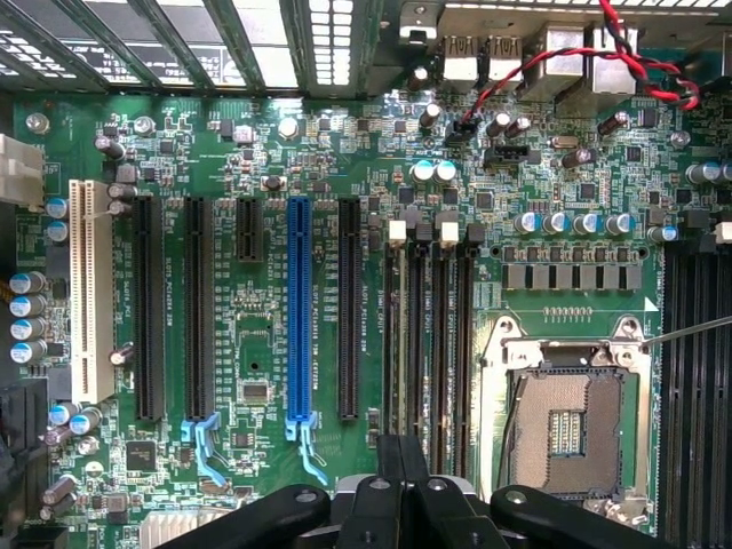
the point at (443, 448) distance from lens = 19.5 centimeters.
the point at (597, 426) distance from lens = 19.9 centimeters.
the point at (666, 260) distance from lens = 20.0 centimeters.
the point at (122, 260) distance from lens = 18.5 centimeters.
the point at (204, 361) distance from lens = 18.8 centimeters.
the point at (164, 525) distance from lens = 18.5 centimeters.
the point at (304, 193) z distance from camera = 19.0 centimeters.
